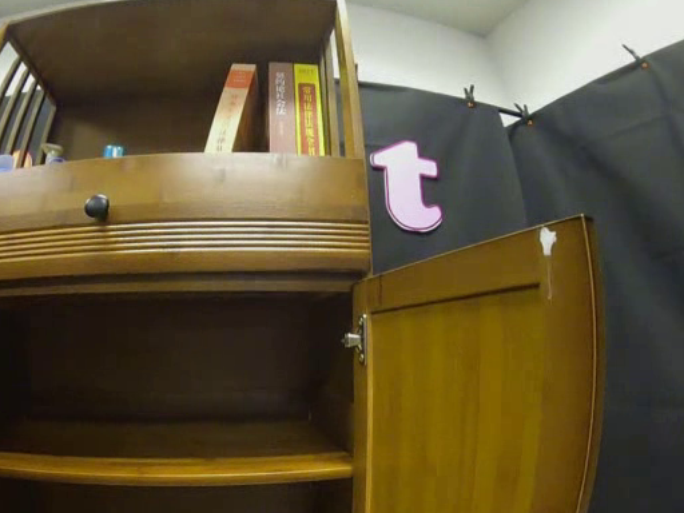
Operator: Estimate depth: the brown wooden shoe cabinet at [140, 225]. In inches, please. Answer in a sentence.
Robot: The distance between the lens and the brown wooden shoe cabinet at [140, 225] is 16.5 inches.
Operator: What's the additional depth of the spot at pixel [641, 380] compared with the bare shelf at [140, 465]? In inches, please. Answer in a sentence.
Robot: The depth of the spot at pixel [641, 380] exceeds that of the bare shelf at [140, 465] by 14.7 inches.
Operator: Report the point-to-point distance between the brown wooden shoe cabinet at [140, 225] and the bare shelf at [140, 465]. In inches, please. Answer in a sentence.
Robot: The actual distance between the brown wooden shoe cabinet at [140, 225] and the bare shelf at [140, 465] is close to 13.0 inches.
Operator: distance from the spot at pixel [273, 457] to the spot at pixel [469, 235]? In inches, please. Answer in a sentence.
Robot: The vector from the spot at pixel [273, 457] to the spot at pixel [469, 235] has a length of 35.9 inches.
Operator: How much greater is the camera distance to the spot at pixel [469, 235] than to the spot at pixel [385, 413]? In inches, please. Answer in a sentence.
Robot: Relative to the spot at pixel [385, 413], the spot at pixel [469, 235] is further back by 31.3 inches.
